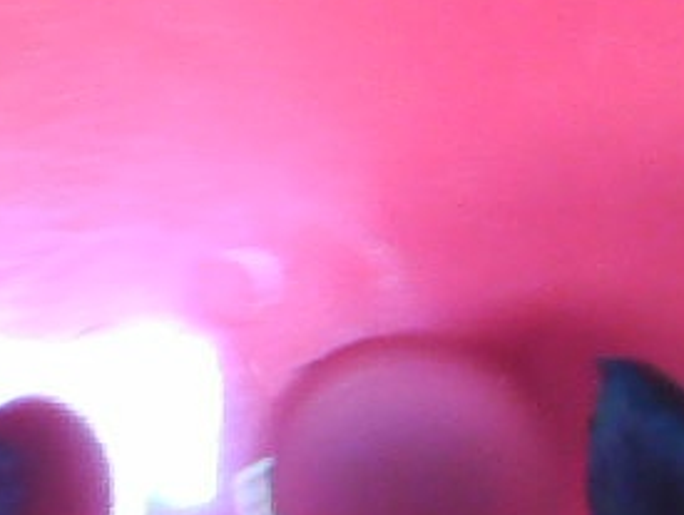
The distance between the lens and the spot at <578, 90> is 24.0 cm.
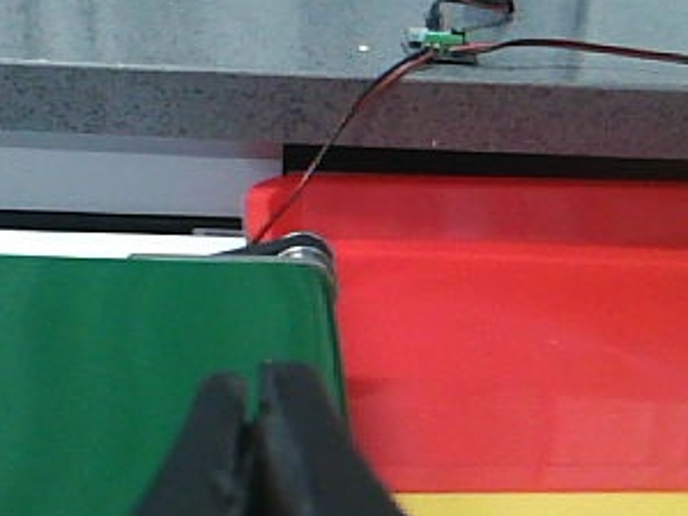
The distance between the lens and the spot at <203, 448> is 9.6 cm.
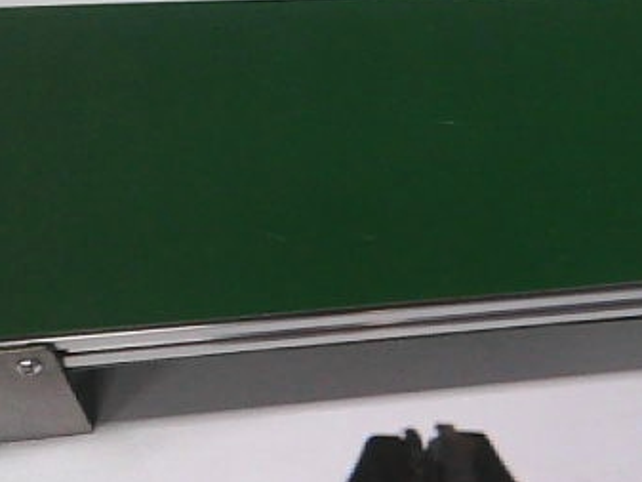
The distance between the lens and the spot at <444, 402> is 36.8 cm.
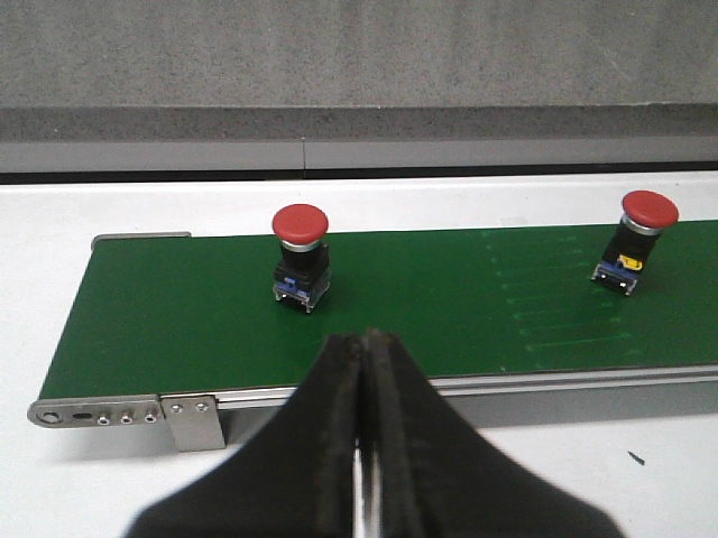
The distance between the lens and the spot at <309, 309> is 40.2 cm.
